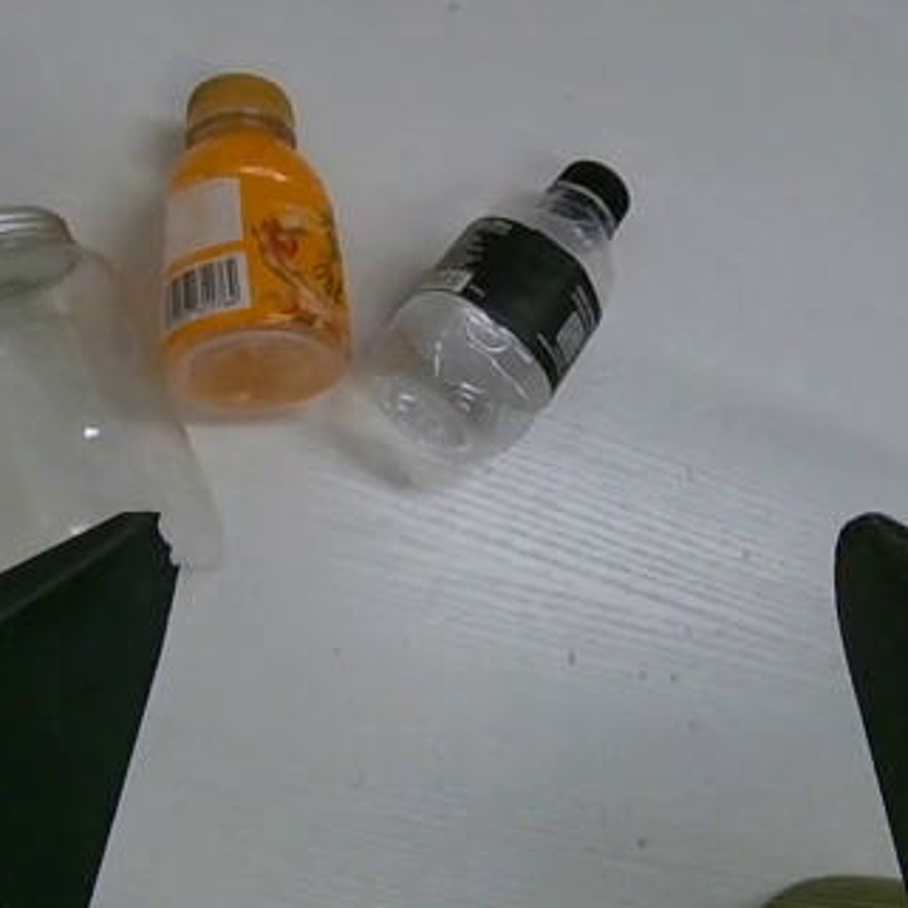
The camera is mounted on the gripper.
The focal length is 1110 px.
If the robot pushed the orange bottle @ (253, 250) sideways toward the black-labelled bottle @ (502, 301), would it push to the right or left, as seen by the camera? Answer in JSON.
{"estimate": "right"}
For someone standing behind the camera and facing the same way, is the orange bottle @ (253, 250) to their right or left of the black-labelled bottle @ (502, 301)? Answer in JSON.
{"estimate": "left"}
